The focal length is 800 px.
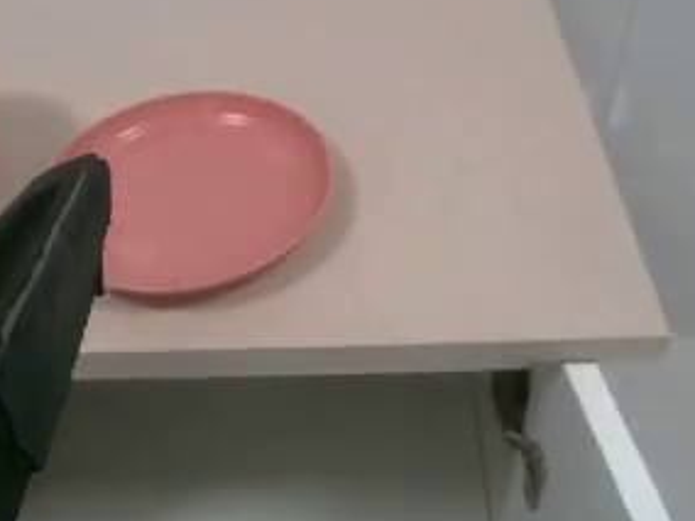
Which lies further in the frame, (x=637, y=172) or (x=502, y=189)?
(x=637, y=172)

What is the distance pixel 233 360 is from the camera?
1.355 ft

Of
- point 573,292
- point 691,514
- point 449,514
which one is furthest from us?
point 691,514

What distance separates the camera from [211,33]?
0.618 m

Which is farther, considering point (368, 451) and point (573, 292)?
point (368, 451)

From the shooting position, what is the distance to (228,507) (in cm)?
74.8

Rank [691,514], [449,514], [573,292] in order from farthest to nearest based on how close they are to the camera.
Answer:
[691,514] → [449,514] → [573,292]

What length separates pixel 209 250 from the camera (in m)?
0.455

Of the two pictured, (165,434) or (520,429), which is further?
(165,434)

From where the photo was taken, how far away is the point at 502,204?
48.0 centimetres

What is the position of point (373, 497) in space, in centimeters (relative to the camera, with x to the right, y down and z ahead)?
(2.2, 21.4, 74.6)

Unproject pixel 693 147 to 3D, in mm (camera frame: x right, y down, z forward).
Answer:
(477, -157, 1093)

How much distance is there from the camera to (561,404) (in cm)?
44.9

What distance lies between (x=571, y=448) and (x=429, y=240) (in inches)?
5.41

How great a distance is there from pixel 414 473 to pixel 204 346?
40.3cm

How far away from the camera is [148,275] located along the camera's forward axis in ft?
1.455

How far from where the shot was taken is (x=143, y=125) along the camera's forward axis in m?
0.512

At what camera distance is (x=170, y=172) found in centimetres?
49.9

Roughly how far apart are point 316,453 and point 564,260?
0.403m

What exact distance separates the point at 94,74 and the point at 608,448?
1.402 ft

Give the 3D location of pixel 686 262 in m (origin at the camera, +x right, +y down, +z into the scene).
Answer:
(0.542, 0.003, 1.281)

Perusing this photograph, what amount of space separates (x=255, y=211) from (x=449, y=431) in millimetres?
393

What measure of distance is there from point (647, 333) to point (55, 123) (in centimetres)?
39.6
